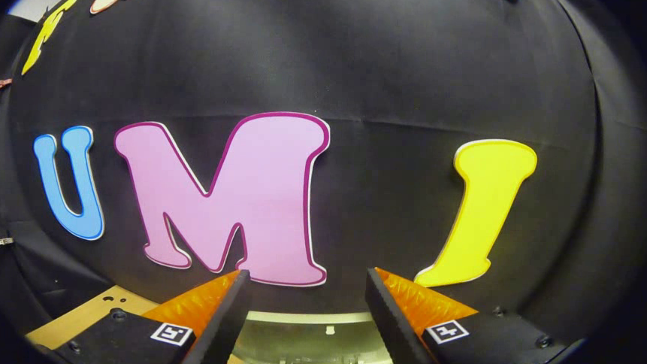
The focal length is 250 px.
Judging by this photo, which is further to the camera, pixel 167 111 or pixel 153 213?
pixel 153 213

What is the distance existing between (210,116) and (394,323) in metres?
0.31

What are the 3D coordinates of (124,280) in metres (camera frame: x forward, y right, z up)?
(0.433, -0.536, -0.322)

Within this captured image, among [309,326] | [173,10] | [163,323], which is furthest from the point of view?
[173,10]

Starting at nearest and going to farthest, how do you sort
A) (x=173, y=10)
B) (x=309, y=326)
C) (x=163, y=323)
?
(x=163, y=323)
(x=309, y=326)
(x=173, y=10)

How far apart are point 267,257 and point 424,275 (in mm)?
253

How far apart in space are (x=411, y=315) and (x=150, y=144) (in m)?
0.38

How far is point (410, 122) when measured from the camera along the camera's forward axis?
267mm

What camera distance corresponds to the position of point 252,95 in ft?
0.88

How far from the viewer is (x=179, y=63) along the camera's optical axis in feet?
0.83

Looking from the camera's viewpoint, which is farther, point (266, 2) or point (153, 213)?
point (153, 213)

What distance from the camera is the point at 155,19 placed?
22.6 centimetres

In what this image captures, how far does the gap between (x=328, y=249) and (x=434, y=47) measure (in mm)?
342

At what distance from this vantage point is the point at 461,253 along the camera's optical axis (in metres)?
0.32

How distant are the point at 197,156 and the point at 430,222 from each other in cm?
33.6

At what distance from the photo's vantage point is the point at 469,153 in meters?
0.27

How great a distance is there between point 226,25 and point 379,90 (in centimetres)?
22.9

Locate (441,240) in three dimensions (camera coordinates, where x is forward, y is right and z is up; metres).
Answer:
(0.319, 0.176, -0.099)

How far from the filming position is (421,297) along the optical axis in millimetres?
103

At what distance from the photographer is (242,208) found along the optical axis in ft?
1.02

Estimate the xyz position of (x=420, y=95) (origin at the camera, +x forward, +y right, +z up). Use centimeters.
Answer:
(25.8, 11.9, 11.6)

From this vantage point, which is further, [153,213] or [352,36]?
[153,213]

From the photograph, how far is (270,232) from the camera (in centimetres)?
32.3
